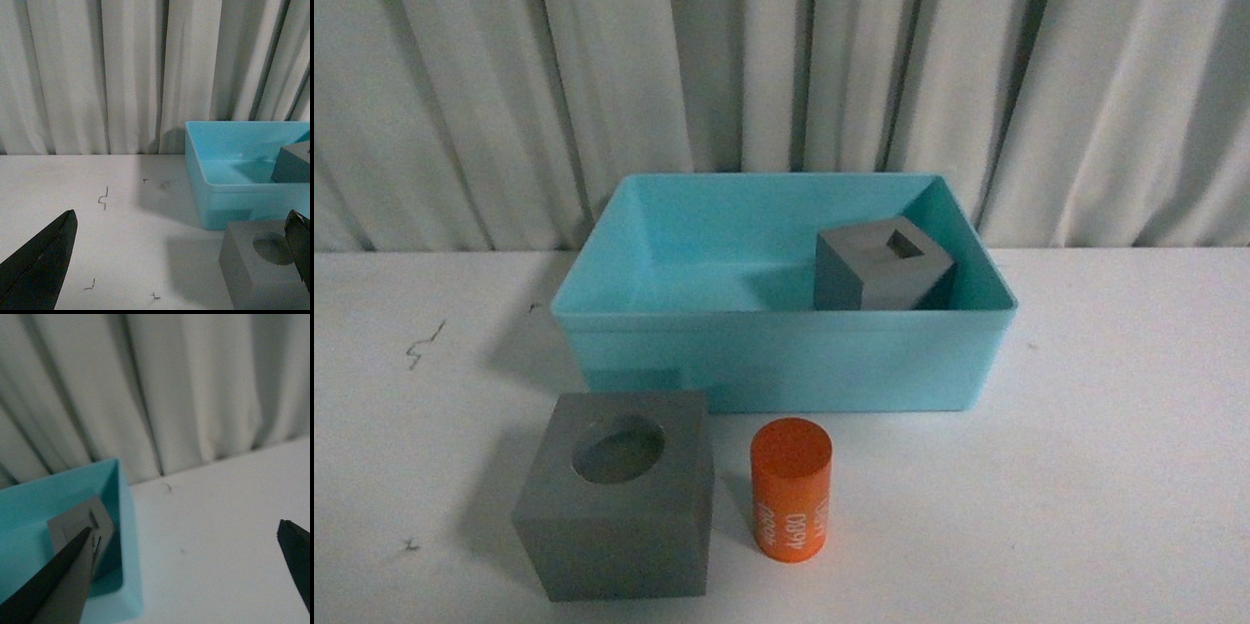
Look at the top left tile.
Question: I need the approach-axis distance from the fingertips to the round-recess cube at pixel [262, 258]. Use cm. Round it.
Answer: 12

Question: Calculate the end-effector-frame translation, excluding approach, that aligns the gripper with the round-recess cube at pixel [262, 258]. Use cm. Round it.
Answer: 12 right and 18 down

